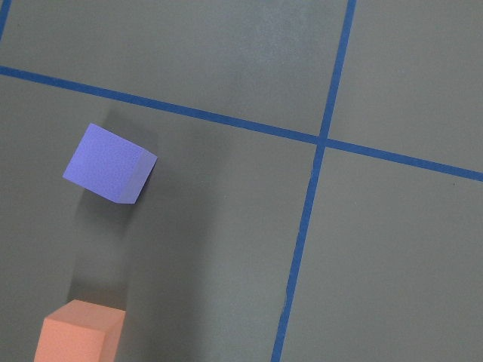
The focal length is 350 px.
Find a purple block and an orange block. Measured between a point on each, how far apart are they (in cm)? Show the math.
Purple block: at (109, 164), depth ≈ 34.5 cm
Orange block: at (79, 332), depth ≈ 33.4 cm
Gap across the image ≈ 16.4 cm
Depth gap = 34.5 - 33.4 = 1.1 cm
Distance = √(gap across the image² + depth gap²) = √(16.4² + 1.1²) = 16.4 cm
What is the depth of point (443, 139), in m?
0.42
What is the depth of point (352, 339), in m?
0.40
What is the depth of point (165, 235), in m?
0.40
